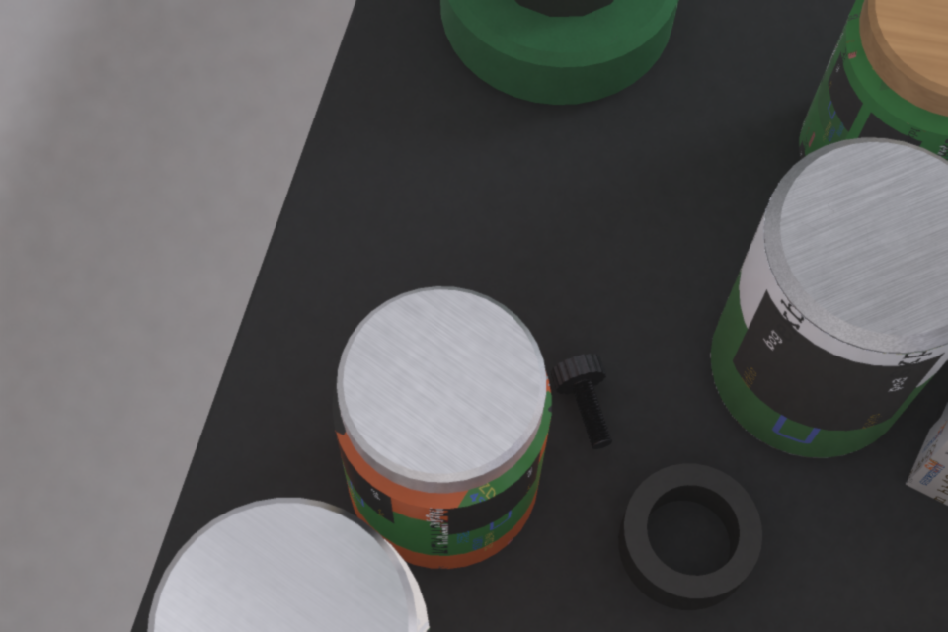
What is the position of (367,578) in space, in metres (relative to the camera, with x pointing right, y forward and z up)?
(-0.026, 0.360, -0.065)

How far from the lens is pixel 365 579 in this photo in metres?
0.36

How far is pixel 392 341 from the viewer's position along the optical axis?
0.44 m

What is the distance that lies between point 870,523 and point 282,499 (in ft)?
0.81

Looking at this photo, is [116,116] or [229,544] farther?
[116,116]

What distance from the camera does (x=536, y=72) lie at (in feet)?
1.85

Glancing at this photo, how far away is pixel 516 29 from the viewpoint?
56.1cm

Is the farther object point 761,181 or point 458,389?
point 761,181

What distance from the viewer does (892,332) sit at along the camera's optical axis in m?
0.43

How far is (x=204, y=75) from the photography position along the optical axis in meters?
1.00

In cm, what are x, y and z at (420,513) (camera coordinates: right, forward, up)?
(-1.6, 44.3, -6.0)

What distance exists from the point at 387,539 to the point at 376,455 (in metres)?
0.08

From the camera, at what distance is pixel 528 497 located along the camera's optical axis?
480mm

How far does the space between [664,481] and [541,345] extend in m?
0.07

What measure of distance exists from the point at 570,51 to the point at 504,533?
0.19m

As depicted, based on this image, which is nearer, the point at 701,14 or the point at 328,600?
the point at 328,600

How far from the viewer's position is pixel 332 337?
1.792 ft
